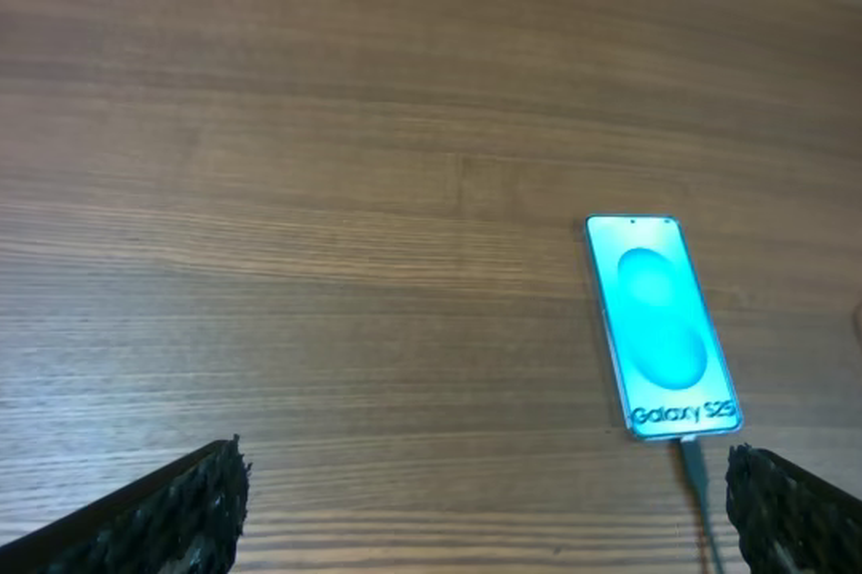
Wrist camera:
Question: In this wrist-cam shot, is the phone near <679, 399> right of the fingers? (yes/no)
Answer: yes

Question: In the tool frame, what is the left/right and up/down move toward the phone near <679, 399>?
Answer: Move 0.10 metres to the right and 0.11 metres down.

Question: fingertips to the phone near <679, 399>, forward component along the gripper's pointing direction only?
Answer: I'd say 0.17 metres.

